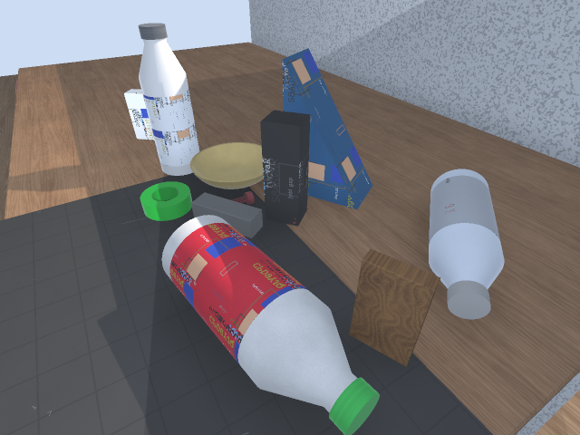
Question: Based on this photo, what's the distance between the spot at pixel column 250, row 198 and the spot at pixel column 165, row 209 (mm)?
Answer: 99 millimeters

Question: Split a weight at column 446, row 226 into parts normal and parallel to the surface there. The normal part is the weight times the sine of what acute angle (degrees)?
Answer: 46 degrees

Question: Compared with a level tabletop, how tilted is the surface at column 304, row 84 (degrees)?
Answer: 58 degrees

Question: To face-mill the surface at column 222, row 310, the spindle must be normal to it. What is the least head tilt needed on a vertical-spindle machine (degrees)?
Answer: 54 degrees

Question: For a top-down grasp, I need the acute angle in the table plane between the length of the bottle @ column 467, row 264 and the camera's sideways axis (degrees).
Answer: 71 degrees

